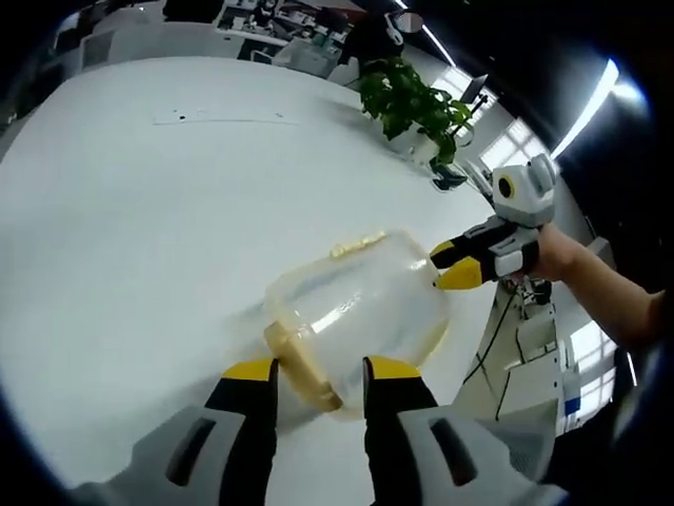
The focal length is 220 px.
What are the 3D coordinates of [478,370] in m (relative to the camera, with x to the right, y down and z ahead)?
(1.428, 1.122, 1.597)

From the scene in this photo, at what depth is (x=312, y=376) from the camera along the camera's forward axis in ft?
0.346

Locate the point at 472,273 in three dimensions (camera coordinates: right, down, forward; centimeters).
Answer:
(13.5, 1.8, 18.3)

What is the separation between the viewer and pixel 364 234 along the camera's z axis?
314mm

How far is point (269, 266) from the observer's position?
0.697 feet

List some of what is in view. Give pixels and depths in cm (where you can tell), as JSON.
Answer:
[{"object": "potted green plant", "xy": [416, 105], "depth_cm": 46.5}, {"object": "clear plastic food container", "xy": [363, 300]}, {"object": "white table", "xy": [137, 211]}]

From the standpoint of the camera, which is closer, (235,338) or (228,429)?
(228,429)

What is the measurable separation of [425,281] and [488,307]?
0.361 metres

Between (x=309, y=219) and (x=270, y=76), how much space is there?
657mm

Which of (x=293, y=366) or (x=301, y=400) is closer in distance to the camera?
(x=293, y=366)

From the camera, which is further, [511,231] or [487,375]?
[487,375]

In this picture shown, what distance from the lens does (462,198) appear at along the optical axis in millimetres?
802

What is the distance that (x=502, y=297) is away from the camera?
8.749 ft

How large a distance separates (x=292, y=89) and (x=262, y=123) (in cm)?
34.6

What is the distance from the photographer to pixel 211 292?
16.9cm

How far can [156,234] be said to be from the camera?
0.163 metres

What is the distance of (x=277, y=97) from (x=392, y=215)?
42.5 cm

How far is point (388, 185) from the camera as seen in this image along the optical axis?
44.7 cm
